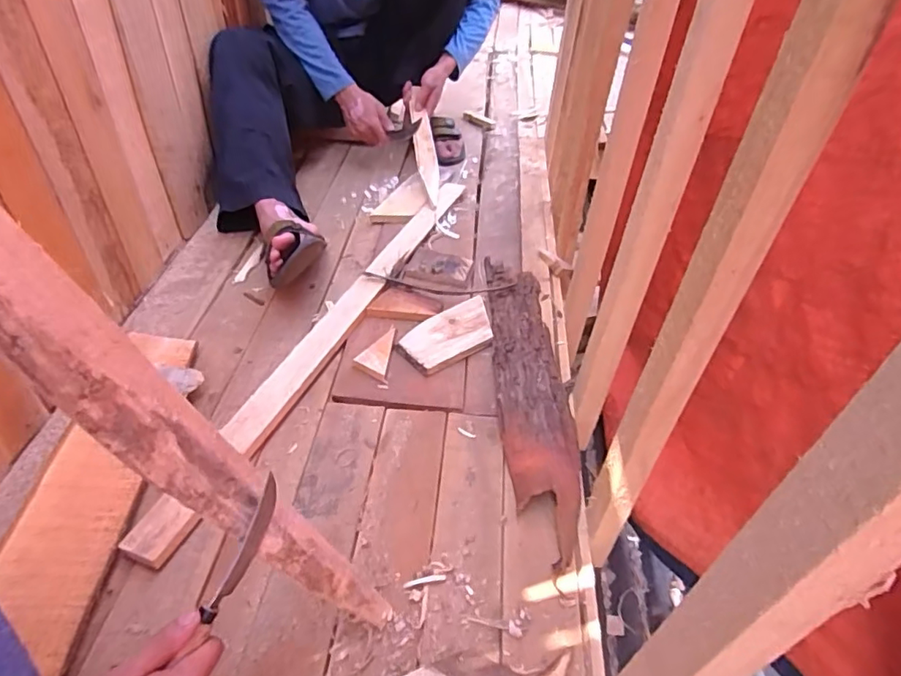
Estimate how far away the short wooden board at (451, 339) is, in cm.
91.3
